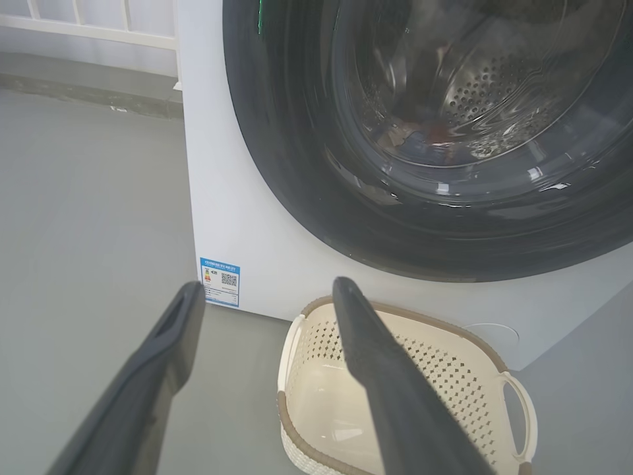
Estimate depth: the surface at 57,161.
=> 0.778 m
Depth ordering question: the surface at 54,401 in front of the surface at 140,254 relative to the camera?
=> yes
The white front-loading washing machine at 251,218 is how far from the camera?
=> 0.412 m
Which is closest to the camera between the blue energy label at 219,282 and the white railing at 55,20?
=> the blue energy label
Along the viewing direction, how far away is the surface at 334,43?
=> 0.286 m
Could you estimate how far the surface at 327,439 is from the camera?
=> 0.441 m
